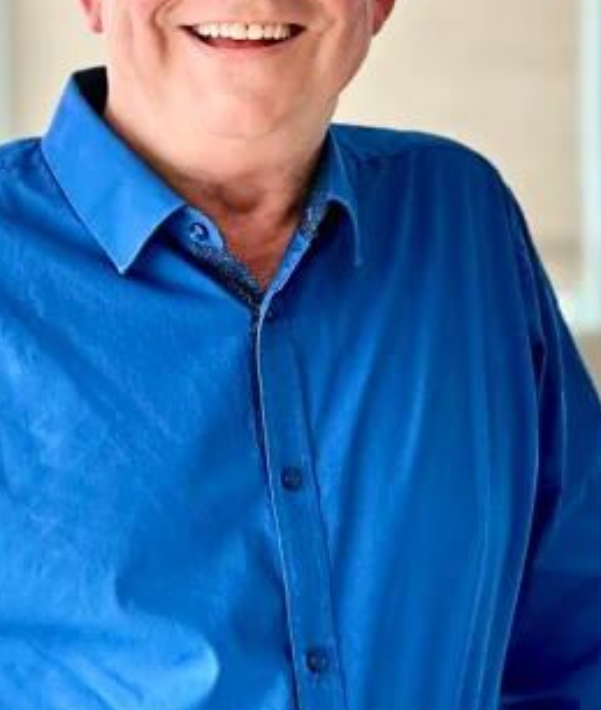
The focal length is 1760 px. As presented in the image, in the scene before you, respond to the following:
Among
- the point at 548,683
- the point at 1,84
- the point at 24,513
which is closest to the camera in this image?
the point at 24,513

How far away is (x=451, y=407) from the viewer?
0.96m

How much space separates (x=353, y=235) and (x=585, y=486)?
221mm

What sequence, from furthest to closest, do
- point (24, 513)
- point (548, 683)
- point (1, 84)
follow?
point (1, 84) > point (548, 683) > point (24, 513)

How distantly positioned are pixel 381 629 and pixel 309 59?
11.9 inches

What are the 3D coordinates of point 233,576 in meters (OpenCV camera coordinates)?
(-0.03, 0.11, 0.87)

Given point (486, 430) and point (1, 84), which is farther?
point (1, 84)

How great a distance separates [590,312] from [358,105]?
76cm

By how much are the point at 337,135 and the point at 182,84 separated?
16 cm

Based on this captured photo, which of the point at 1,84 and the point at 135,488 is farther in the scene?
the point at 1,84

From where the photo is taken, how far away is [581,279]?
4.37m

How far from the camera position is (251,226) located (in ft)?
3.21

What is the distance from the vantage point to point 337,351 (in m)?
0.94

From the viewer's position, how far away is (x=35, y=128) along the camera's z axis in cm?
387

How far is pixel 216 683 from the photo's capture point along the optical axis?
2.80 feet

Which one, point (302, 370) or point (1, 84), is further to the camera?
point (1, 84)

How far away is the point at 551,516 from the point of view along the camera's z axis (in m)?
1.05

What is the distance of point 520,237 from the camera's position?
1.06 meters

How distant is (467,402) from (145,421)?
0.19 m

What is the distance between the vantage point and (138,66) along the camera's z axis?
0.94m

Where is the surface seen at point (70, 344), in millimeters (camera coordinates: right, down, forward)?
(-116, -5, 887)

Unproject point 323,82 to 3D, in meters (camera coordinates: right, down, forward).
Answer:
(0.01, -0.15, 0.95)

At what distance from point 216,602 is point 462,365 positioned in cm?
20
